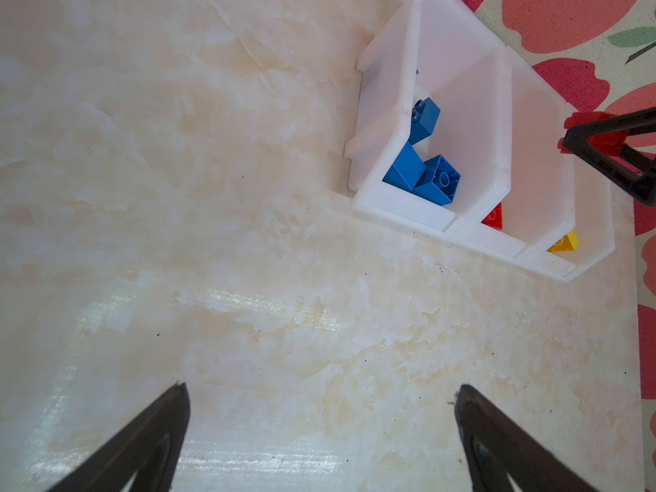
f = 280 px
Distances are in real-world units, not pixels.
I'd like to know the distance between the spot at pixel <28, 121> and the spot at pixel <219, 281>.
About 14.0 centimeters.
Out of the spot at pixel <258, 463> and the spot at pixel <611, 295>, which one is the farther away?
The spot at pixel <611, 295>.
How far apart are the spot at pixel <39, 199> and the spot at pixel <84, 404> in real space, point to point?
About 11.3 centimeters.
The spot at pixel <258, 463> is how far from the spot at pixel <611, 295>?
About 67.7 centimeters.
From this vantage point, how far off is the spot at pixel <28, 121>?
About 15.4 centimeters.
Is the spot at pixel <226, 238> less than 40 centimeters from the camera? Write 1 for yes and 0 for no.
1
